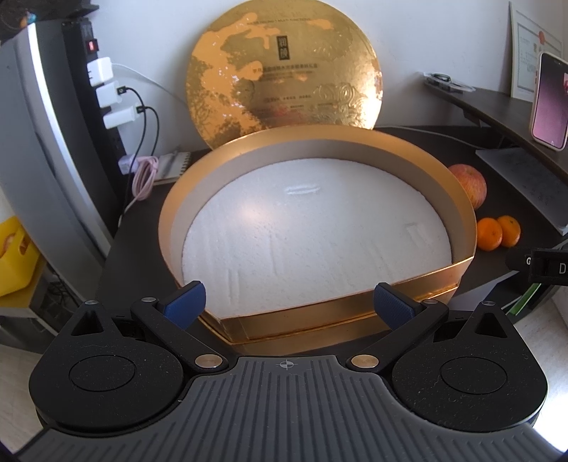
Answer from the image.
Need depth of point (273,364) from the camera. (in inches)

Roughly 2.3 inches

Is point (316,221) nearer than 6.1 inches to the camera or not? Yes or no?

No

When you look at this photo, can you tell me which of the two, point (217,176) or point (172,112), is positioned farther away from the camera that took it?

Point (172,112)

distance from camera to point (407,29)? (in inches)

Roughly 17.5 inches

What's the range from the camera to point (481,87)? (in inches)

Roughly 21.7 inches

